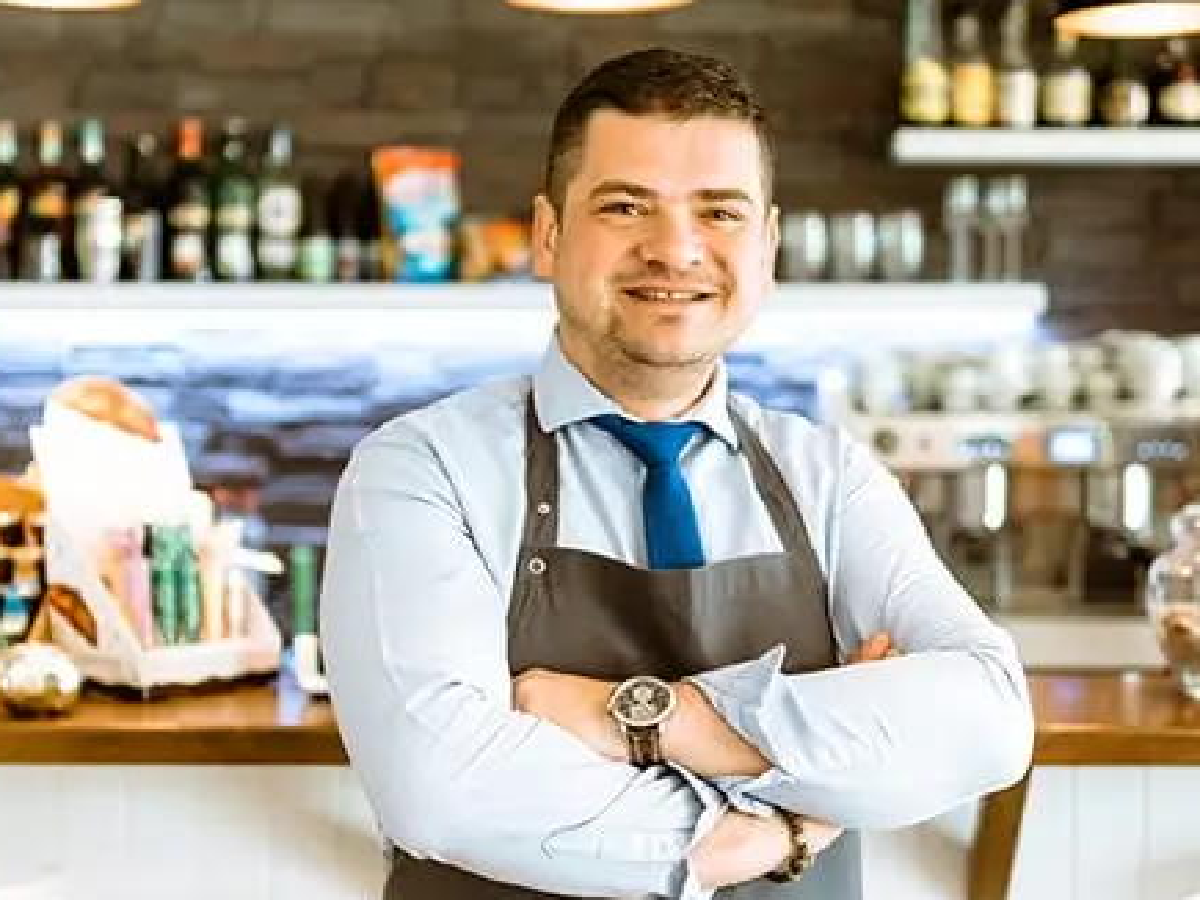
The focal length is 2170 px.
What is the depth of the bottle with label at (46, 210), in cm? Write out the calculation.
Edge pixels: (43, 120), (43, 281)
True span ~ 38.6 cm
Apparent span = 281 - 120 = 161 px
Distance = focal length * true span / apparent span = 2170 * 38.6 / 161 = 520.3 cm
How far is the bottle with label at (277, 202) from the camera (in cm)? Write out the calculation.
Edge pixels: (281, 125), (279, 280)
True span ~ 36.5 cm
Apparent span = sqrt((281 - 279)**2 + (280 - 125)**2) = 155 px
Distance = focal length * true span / apparent span = 2170 * 36.5 / 155 = 511.0 cm
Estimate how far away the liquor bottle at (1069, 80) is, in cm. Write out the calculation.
Edge pixels: (1066, 35), (1066, 127)
True span ~ 21.3 cm
Apparent span = 127 - 35 = 92 px
Distance = focal length * true span / apparent span = 2170 * 21.3 / 92 = 502.4 cm
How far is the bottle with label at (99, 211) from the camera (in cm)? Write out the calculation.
Edge pixels: (97, 119), (97, 283)
True span ~ 38.4 cm
Apparent span = 283 - 119 = 164 px
Distance = focal length * true span / apparent span = 2170 * 38.4 / 164 = 508.1 cm
